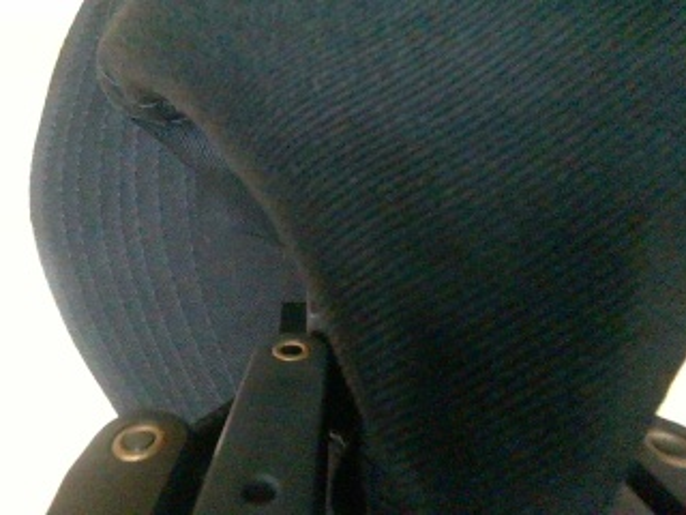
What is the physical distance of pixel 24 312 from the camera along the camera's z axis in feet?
0.650

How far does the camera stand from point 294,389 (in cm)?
7.1

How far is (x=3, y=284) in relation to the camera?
0.197m

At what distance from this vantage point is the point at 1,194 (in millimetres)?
196

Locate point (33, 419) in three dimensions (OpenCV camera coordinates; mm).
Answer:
(-140, 73, 199)

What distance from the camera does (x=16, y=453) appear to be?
198 mm

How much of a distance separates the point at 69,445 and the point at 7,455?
0.093ft

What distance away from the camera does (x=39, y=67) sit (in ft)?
0.645

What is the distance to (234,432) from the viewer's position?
6.1 centimetres

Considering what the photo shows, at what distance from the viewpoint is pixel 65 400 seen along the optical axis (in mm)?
200

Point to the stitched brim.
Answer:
(118, 258)

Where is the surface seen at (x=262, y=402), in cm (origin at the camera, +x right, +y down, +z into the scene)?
(-1.2, 2.1, 6.7)

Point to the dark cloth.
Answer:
(515, 215)
